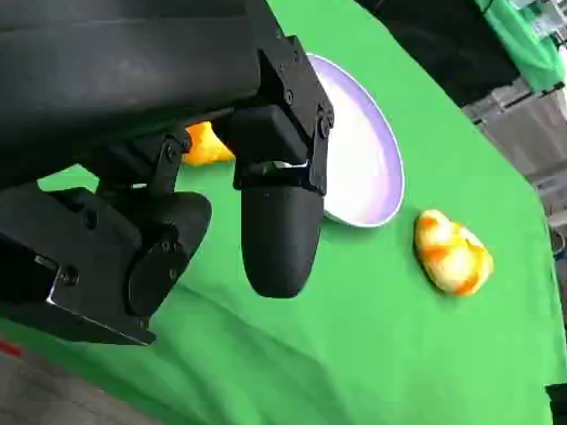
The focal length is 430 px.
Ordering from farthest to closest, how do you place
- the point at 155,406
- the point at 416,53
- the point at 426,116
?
the point at 416,53
the point at 426,116
the point at 155,406

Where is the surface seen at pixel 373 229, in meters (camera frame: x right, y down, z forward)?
(0.094, 0.018, 0.450)

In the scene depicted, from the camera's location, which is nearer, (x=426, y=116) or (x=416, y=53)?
(x=426, y=116)

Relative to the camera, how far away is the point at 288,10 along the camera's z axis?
1.676ft

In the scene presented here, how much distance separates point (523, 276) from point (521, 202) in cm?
16.9

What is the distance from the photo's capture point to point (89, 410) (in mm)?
825

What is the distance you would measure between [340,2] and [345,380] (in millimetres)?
509

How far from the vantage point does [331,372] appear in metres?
0.339

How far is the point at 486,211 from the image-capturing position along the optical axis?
2.118 feet

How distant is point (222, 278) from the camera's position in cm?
30.9

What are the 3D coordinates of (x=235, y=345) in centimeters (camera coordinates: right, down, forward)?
(-3.3, 9.2, 29.4)

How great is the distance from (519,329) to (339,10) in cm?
49.8

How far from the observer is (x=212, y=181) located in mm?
338

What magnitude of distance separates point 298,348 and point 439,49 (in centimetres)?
92.9

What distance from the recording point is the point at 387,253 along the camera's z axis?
450 millimetres

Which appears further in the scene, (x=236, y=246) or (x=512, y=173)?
(x=512, y=173)

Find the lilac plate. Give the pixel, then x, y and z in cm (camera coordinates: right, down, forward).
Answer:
(384,163), at (11.6, -5.6, 49.4)

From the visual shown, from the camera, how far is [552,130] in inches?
139.32
